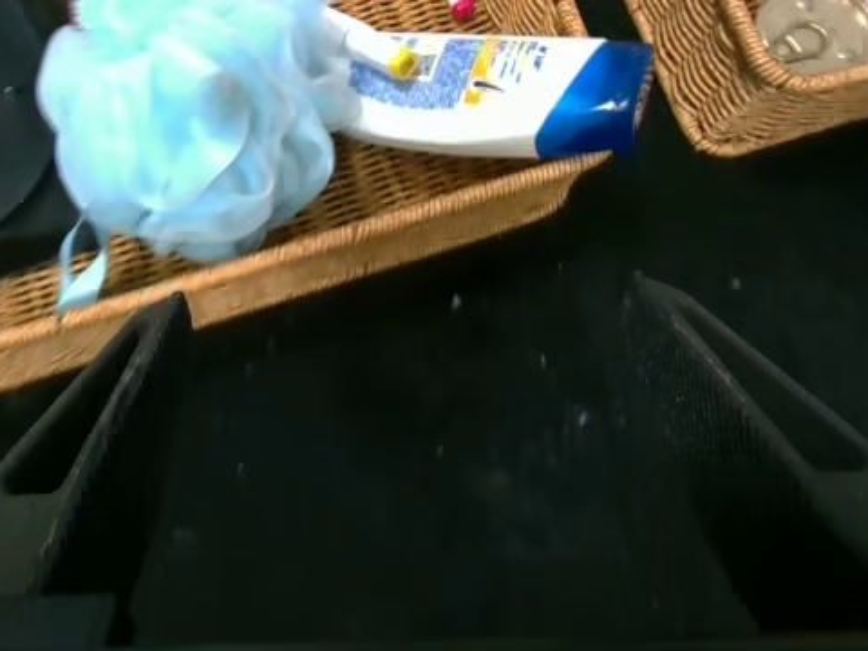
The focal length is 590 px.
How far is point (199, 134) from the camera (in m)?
0.23
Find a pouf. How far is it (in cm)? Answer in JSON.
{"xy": [181, 127], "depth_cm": 22.5}
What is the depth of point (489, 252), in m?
0.33
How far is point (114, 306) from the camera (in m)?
0.25
